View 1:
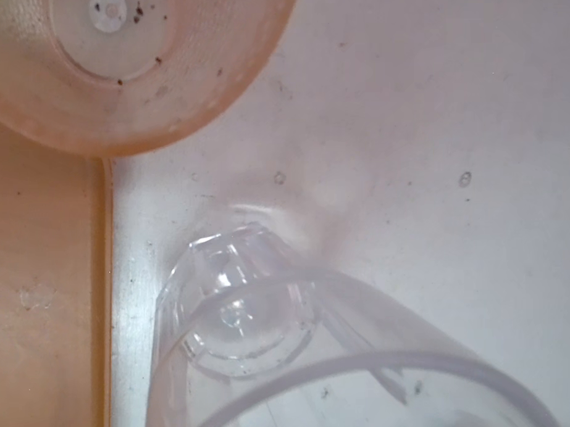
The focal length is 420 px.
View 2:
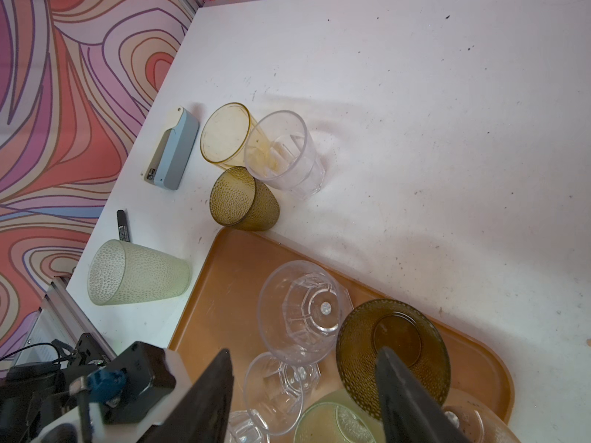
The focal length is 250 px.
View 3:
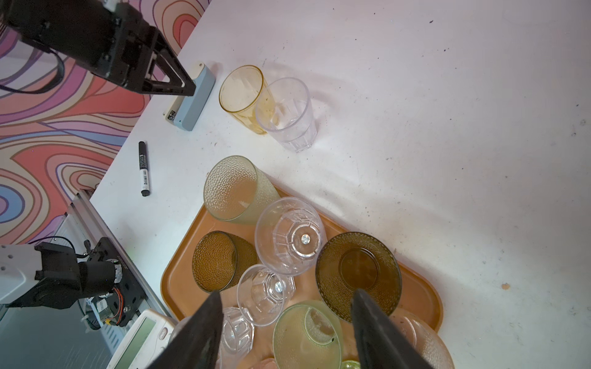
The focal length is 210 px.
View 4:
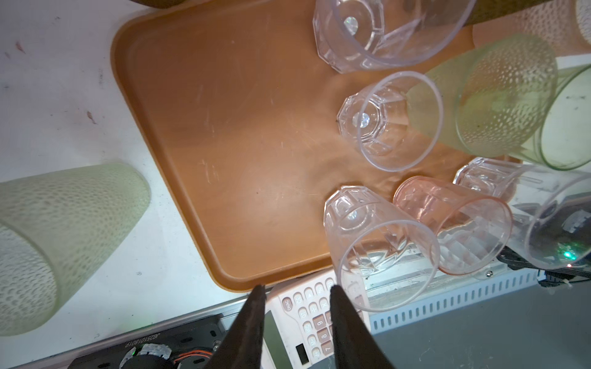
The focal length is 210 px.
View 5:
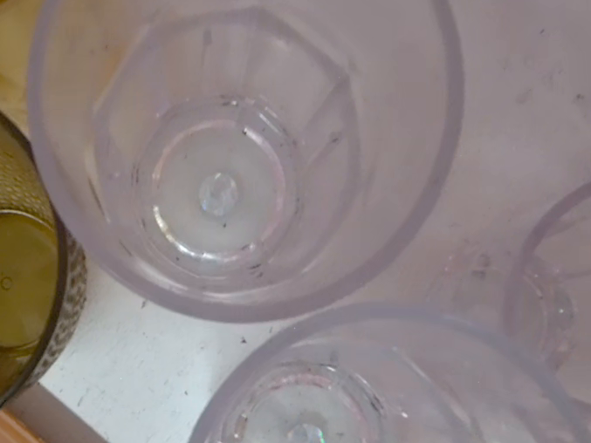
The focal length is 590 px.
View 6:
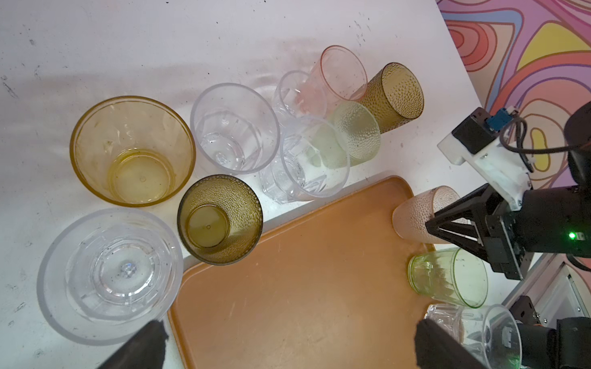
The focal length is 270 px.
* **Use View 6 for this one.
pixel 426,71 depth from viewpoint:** 56.7 centimeters
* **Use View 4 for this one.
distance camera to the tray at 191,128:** 19.7 centimeters
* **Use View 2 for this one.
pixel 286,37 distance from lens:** 45.2 centimeters
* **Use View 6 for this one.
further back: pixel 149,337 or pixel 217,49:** Pixel 217,49
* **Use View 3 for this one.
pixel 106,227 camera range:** 50.4 centimeters
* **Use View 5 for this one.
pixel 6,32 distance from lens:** 11.9 centimeters
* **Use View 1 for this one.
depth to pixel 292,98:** 16.8 centimeters
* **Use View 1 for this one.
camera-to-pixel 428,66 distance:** 18.5 centimeters
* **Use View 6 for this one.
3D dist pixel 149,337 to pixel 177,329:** 20.8 centimeters
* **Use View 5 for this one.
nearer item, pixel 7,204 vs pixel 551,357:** Pixel 7,204
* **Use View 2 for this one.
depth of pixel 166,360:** 16.7 centimeters
